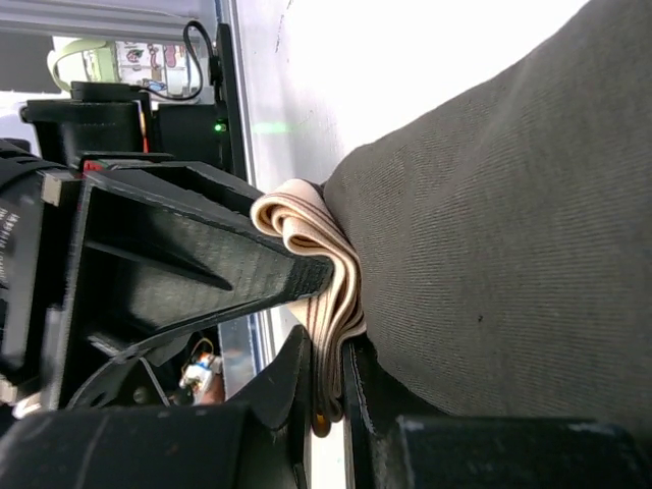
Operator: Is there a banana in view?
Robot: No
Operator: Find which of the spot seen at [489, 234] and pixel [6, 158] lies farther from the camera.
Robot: Pixel [6, 158].
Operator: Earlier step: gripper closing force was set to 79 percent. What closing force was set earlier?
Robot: 79 percent
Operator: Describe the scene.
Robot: Black gripper jaws are around a bunched, cream-colored striped band of fabric next to a large dark grey-brown cloth on a white surface. Another black robotic device reaches in from the left and also meets the fabric. Cables and a small green light are visible in the background.
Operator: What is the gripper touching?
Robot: Folded cream striped fabric
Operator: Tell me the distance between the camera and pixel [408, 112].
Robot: 111 millimeters.
